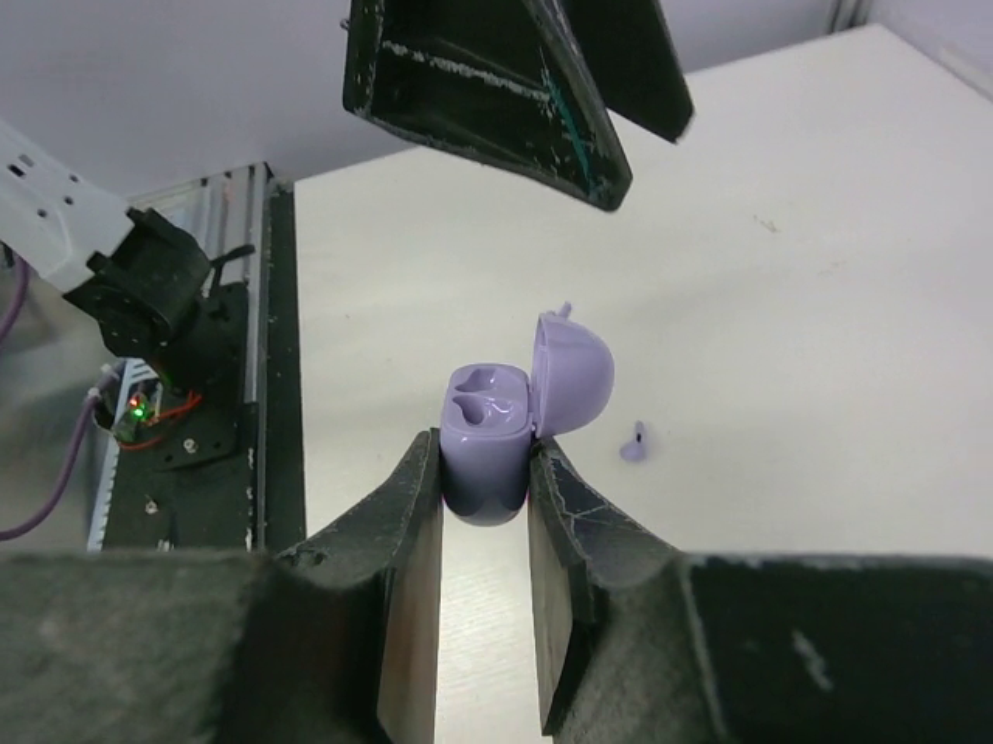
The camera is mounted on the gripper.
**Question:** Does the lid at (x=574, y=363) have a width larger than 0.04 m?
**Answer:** No

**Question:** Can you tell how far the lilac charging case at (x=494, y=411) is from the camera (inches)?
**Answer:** About 5.4 in from the camera.

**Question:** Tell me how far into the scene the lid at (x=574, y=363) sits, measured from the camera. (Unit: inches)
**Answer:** Depth: 5.1 in.

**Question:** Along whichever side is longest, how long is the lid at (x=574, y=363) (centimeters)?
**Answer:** Maybe 2.5 cm.

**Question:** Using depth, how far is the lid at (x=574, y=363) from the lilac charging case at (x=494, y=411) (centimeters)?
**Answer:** Around 2.1 cm.

